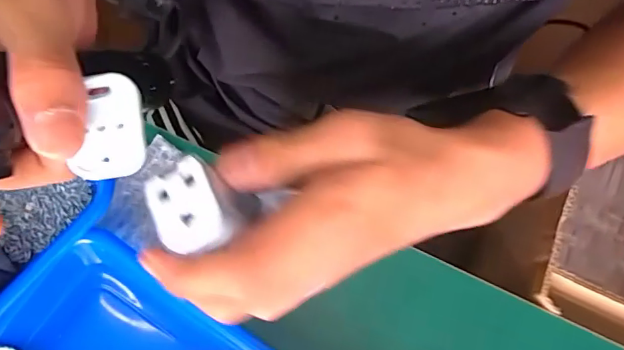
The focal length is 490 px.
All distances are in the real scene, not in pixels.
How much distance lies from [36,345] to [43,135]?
0.219m

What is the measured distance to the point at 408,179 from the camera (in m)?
0.217

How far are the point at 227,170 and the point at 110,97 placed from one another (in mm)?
55

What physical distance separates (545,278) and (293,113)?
8.68 inches

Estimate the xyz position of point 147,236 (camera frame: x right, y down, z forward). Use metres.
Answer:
(-0.122, 0.045, 0.341)

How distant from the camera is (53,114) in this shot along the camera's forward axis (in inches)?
6.33

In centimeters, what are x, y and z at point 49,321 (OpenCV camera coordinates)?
(-18.4, 10.2, 31.2)

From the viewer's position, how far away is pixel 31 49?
15.9 centimetres

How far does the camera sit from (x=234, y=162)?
0.205 metres

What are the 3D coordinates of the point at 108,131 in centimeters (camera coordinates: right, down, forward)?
(-7.8, -1.6, 17.8)

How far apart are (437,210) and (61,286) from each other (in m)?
0.249

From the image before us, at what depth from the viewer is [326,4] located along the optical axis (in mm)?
278

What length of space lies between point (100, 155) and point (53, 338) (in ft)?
0.679

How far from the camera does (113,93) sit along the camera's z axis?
181 millimetres

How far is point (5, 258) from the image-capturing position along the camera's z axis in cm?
31.6

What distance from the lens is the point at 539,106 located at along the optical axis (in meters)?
0.259

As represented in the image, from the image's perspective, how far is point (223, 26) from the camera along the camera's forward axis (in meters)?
0.322

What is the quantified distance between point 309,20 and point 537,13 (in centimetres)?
12.9
